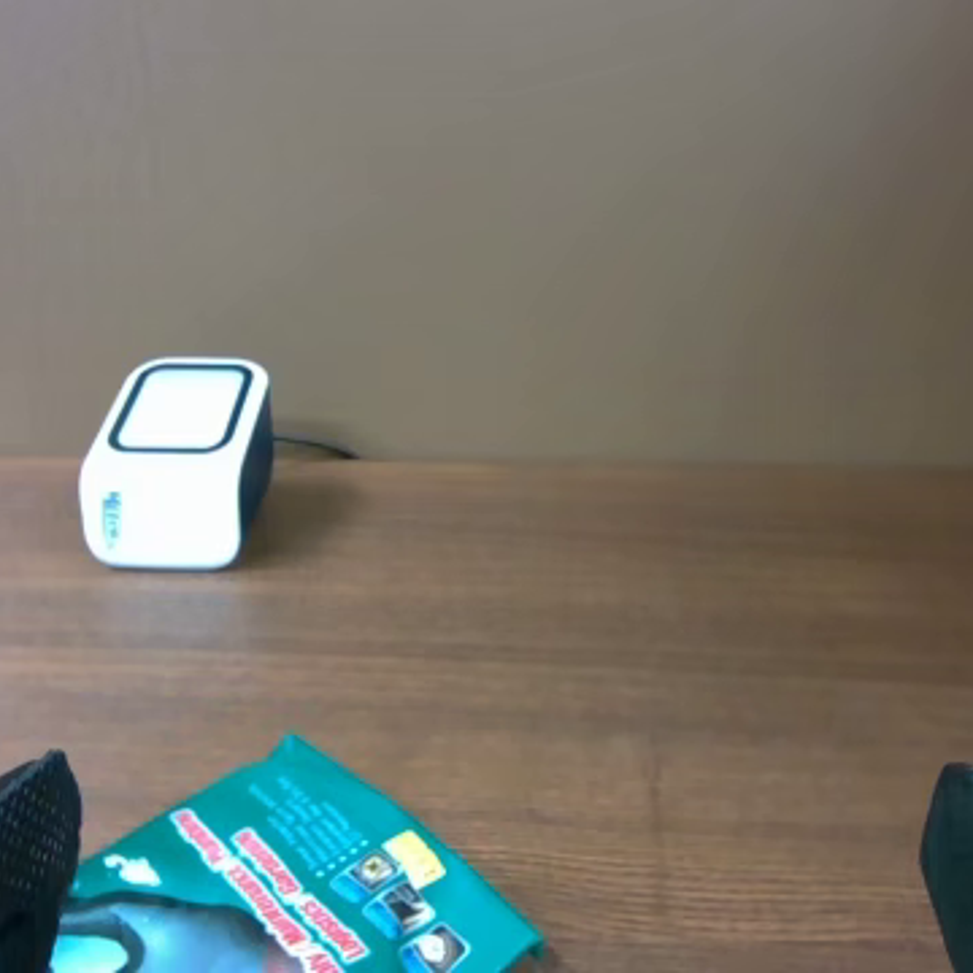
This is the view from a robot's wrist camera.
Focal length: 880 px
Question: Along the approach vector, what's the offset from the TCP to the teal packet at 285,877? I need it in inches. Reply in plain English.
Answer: The forward distance from the fingertips along the tool axis to the teal packet at 285,877 is 5.2 in.

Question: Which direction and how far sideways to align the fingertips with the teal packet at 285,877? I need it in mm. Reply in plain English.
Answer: Taken left-right from the claw, the teal packet at 285,877 is located 71 mm left.

